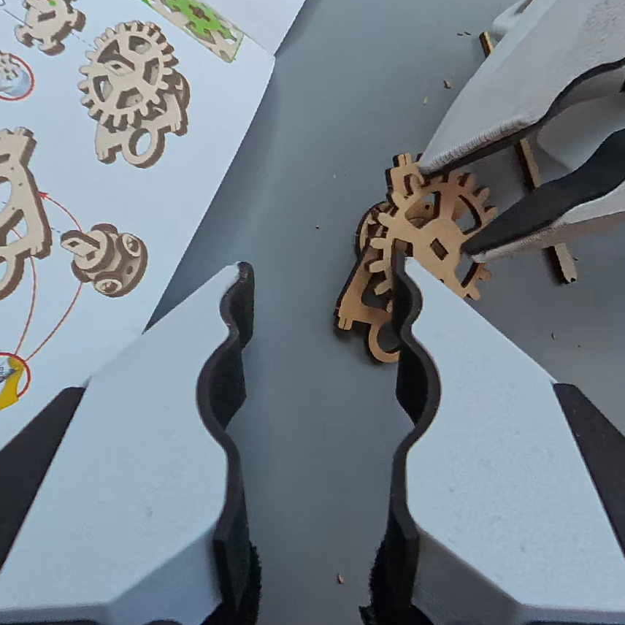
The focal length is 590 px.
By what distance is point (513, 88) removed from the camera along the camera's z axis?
13.4 centimetres

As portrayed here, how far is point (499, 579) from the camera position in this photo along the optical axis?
2.55 inches

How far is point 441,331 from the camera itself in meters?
0.105

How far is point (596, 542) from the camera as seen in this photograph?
6.8 centimetres

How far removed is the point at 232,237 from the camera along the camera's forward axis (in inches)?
6.25

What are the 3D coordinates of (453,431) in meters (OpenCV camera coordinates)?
(0.021, 0.017, 0.084)

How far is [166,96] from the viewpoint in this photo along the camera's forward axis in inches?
5.49

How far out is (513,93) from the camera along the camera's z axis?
5.28 inches

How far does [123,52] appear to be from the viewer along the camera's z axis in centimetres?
13.7

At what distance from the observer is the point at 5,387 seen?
0.119m
